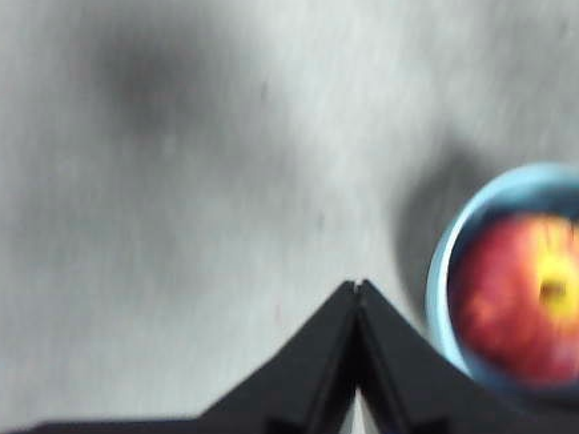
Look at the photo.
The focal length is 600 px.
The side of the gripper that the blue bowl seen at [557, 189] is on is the right.
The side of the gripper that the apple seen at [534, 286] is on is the right.
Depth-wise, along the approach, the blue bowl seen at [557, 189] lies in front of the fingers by 15.7 cm.
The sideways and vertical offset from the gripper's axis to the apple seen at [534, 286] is 7.8 cm to the right and 6.5 cm down.
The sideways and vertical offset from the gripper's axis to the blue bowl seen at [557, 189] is 9.7 cm to the right and 3.6 cm down.
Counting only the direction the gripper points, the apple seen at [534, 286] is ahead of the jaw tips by 11.6 cm.
